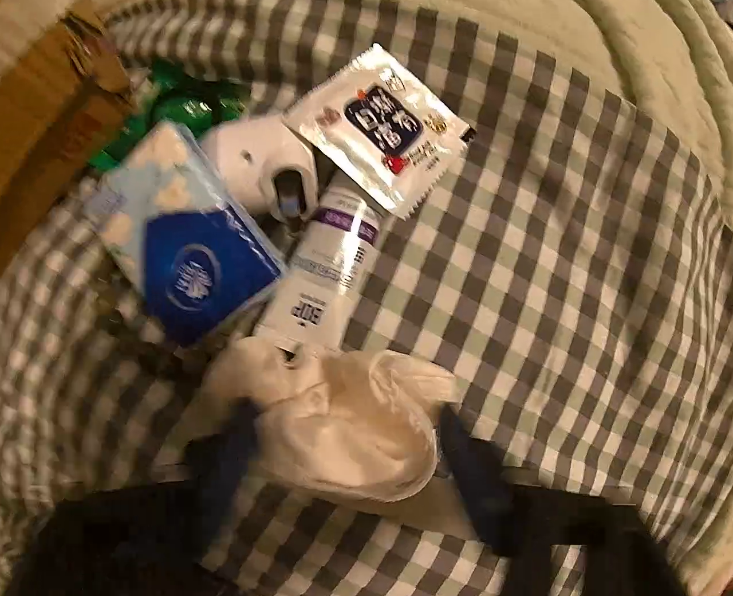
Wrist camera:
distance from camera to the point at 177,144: 105 mm
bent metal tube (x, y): not visible
